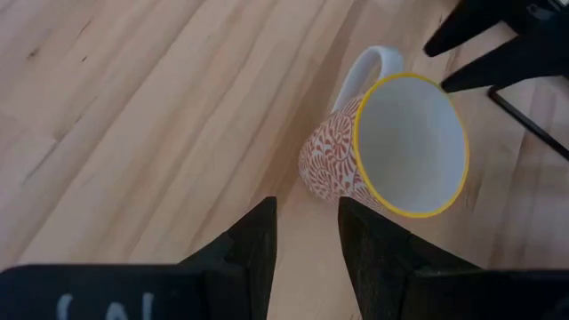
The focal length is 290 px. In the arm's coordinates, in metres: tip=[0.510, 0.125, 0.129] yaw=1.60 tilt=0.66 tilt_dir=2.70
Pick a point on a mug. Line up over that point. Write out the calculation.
Mug: pixel (397, 123)
Where the gripper would land: (244, 222)
Error right in the image ≈ 0.075 m
Error up in the image ≈ 0.058 m
Image right, in the arm's axes = (cos(yaw), sin(yaw)) = (cos(1.60), sin(1.60)) = (-0.029, 1.000)
Image up, in the arm's axes = (-sin(yaw), cos(yaw)) = (-1.000, -0.029)
Move = error right · image right + error up · image up = 0.075 · (-0.029, 1.000) + 0.058 · (-1.000, -0.029) = (-0.060, 0.073) m
Target = tip + move = (0.510, 0.125) + (-0.060, 0.073) = (0.450, 0.198) m
Length of the move = √((-0.060)² + 0.073²) = 0.094 m
Lined up before the move (within 0.02 m)? 0.094 ≥ 0.02, so no
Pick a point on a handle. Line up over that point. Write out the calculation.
Handle: pixel (376, 52)
Where the gripper would land: (244, 222)
Error right in the image ≈ 0.068 m
Error up in the image ≈ 0.110 m
Image right, in the arm's axes = (cos(yaw), sin(yaw)) = (cos(1.60), sin(1.60)) = (-0.029, 1.000)
Image up, in the arm's axes = (-sin(yaw), cos(yaw)) = (-1.000, -0.029)
Move = error right · image right + error up · image up = 0.068 · (-0.029, 1.000) + 0.110 · (-1.000, -0.029) = (-0.112, 0.065) m
Target = tip + move = (0.510, 0.125) + (-0.112, 0.065) = (0.398, 0.190) m
Length of the move = √((-0.112)² + 0.065²) = 0.129 m
Lined up before the move (within 0.02 m)? 0.129 ≥ 0.02, so no
